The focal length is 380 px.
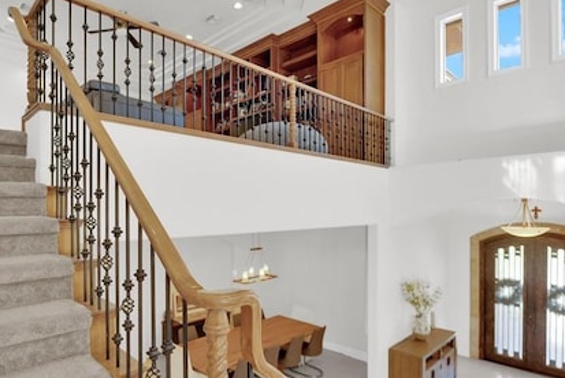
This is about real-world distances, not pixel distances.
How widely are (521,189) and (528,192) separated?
0.07 metres

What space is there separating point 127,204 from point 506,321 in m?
7.49

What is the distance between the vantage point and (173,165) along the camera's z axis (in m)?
3.03

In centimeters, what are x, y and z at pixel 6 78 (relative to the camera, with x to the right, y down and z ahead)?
(-570, -227, 735)

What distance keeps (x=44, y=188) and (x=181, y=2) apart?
5.06 m

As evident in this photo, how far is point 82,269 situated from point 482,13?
6.33 meters

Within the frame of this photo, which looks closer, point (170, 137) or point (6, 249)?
point (6, 249)

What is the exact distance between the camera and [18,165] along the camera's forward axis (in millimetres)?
2513

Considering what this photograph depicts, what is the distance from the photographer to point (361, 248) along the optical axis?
7564mm

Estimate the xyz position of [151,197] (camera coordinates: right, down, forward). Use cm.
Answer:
(-102, 7, 285)

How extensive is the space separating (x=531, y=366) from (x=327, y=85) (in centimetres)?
576

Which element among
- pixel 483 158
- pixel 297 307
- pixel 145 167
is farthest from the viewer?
pixel 297 307

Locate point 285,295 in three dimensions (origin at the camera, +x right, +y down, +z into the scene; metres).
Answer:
(0.02, 2.39, 8.55)

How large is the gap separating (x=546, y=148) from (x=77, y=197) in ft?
18.6

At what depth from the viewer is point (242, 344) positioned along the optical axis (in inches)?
49.1

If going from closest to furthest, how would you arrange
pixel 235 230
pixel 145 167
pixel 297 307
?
pixel 145 167 → pixel 235 230 → pixel 297 307

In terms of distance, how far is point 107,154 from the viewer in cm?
167

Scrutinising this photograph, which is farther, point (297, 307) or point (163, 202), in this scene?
point (297, 307)

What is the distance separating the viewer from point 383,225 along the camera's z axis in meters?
5.62

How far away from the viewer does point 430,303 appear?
239 inches

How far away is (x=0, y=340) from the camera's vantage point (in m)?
1.43

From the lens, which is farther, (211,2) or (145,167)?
(211,2)

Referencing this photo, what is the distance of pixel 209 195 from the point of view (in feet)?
10.7
